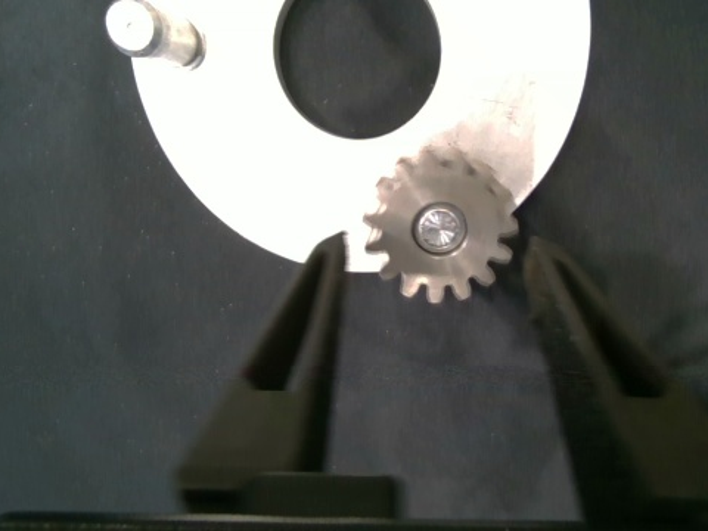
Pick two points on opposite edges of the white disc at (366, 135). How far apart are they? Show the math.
Actual size ≈ 12.7 cm
Opposite edges: (157, 135), (565, 135)
Apparent size = 565 − 157 = 408 px
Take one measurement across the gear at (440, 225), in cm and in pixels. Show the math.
Actual size ≈ 3.6 cm
Opposite edges: (398, 275), (490, 168)
Apparent size = √((490 − 398)² + (275 − 168)²) = 141 px
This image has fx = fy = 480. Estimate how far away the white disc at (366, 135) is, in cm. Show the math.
Distance from the camera = focal length × actual size ÷ apparent size = 480 × 12.7 ÷ 408 = 14.9 cm
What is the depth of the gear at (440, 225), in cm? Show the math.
Distance from the camera = focal length × actual size ÷ apparent size = 480 × 3.6 ÷ 141 = 12.3 cm
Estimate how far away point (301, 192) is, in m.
0.15
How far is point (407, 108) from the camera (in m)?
0.15
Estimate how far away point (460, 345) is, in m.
0.18
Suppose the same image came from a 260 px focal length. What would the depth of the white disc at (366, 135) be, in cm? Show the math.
Distance from the camera = focal length × actual size ÷ apparent size = 260 × 12.7 ÷ 408 = 8.1 cm
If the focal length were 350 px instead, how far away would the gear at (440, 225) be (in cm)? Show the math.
Distance from the camera = focal length × actual size ÷ apparent size = 350 × 3.6 ÷ 141 = 8.9 cm
